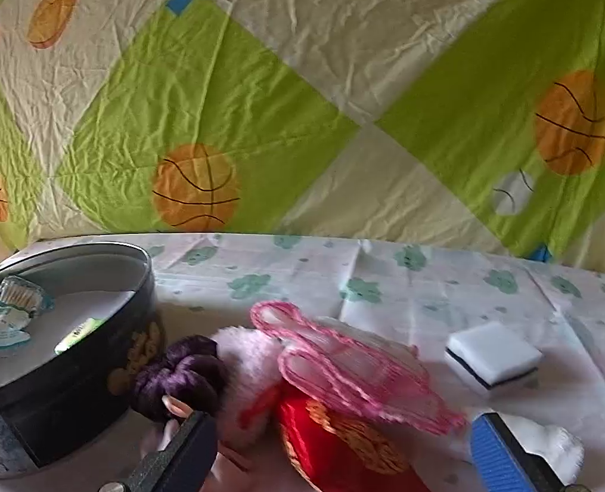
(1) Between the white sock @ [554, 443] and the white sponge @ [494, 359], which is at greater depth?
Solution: the white sponge
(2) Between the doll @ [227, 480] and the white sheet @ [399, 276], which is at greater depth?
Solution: the white sheet
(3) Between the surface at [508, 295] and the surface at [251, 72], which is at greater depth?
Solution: the surface at [251, 72]
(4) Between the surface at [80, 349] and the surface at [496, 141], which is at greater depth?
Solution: the surface at [496, 141]
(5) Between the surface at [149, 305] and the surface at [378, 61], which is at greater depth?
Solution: the surface at [378, 61]
